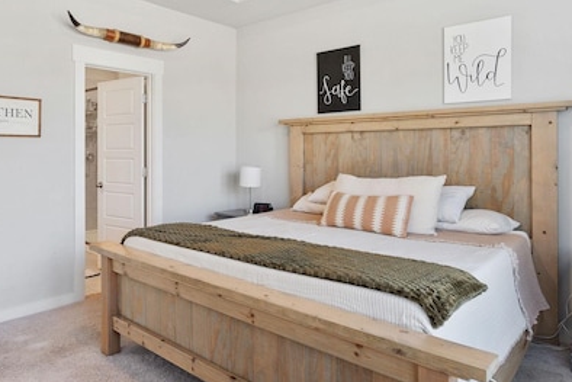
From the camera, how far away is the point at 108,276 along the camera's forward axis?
265 centimetres

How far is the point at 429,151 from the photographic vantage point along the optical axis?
11.7ft

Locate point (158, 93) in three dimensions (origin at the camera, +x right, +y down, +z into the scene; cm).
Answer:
(-119, -91, 403)

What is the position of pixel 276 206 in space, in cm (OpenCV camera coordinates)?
(-11, 15, 462)

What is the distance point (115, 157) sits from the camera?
4375 millimetres

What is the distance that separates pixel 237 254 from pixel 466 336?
100cm

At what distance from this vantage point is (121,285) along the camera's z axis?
8.73 feet

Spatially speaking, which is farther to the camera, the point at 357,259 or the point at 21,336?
the point at 21,336

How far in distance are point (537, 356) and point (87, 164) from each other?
17.5 feet

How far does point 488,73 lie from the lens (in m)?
3.29

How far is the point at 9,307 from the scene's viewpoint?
3124 mm

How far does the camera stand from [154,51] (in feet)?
13.0

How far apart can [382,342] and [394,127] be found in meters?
2.45

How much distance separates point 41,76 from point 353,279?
2780 mm

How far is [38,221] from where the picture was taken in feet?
10.7

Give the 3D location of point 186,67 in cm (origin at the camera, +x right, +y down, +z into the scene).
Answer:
(-98, -122, 428)

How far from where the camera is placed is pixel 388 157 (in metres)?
3.74

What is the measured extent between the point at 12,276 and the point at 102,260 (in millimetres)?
1001

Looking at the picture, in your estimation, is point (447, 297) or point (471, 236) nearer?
point (447, 297)

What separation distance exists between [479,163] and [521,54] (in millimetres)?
775

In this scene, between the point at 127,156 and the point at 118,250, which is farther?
the point at 127,156

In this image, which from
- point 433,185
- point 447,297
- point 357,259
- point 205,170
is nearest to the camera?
point 447,297

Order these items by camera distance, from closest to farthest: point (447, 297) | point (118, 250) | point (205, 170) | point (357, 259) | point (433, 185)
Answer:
point (447, 297) → point (357, 259) → point (118, 250) → point (433, 185) → point (205, 170)
